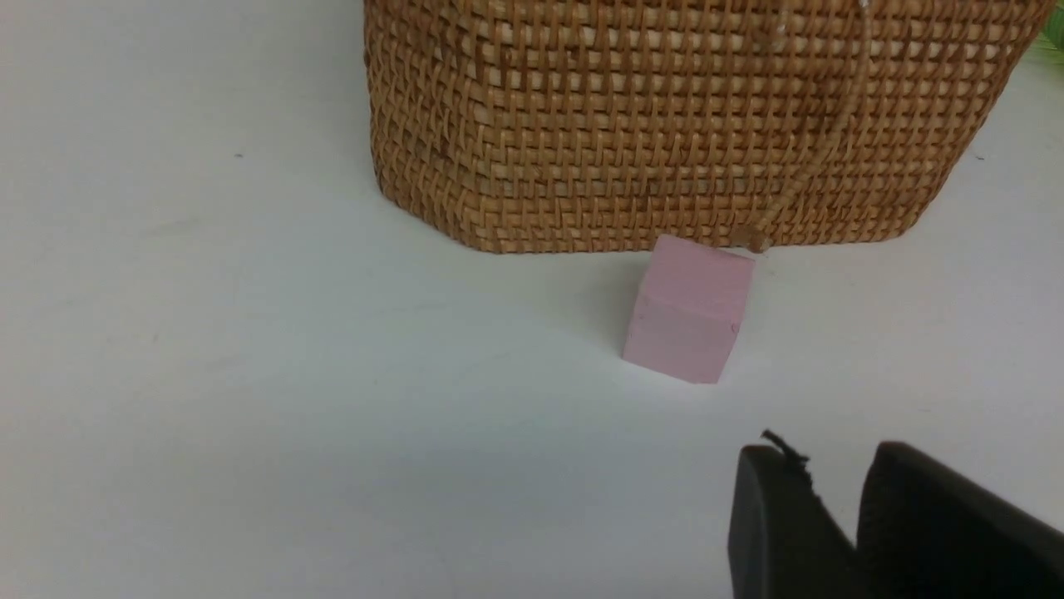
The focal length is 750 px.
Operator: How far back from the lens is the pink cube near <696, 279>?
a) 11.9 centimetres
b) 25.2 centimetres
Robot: b
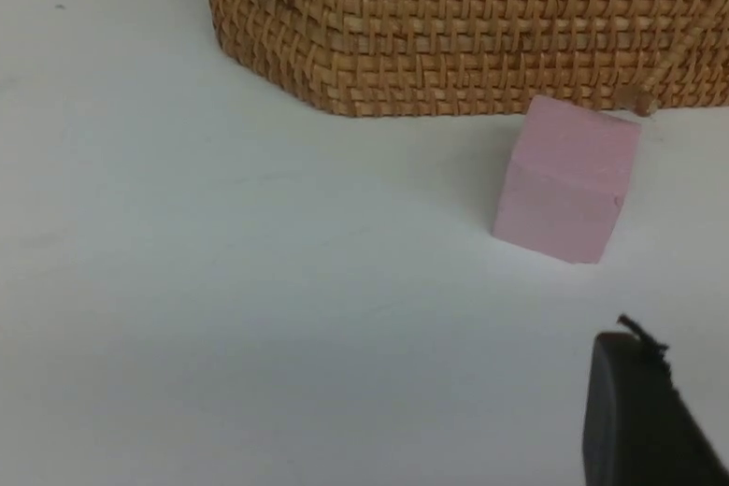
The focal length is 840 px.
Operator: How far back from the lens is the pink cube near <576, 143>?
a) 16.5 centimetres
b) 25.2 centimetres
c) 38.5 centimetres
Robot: b
